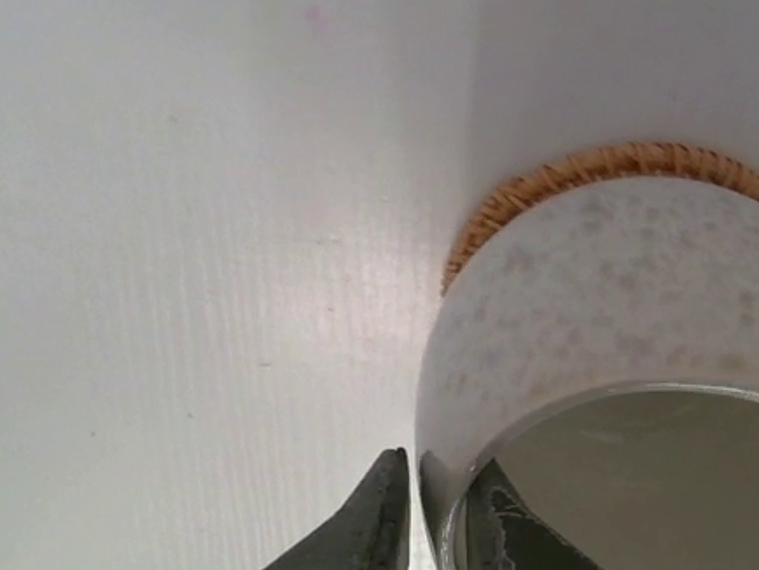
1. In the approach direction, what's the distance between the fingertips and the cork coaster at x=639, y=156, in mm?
approximately 73 millimetres
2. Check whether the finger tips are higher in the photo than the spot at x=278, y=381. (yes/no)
no
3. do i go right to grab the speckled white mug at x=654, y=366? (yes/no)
yes
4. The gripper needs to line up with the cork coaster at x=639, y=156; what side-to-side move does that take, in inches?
right: 1.9 inches
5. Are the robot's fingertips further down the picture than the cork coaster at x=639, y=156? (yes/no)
yes
